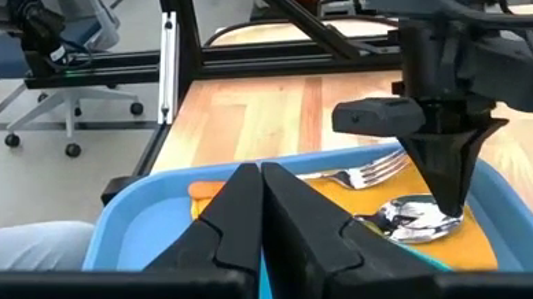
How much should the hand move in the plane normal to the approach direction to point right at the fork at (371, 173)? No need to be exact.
5 inches right, 6 inches down

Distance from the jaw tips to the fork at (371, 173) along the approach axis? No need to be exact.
10 inches

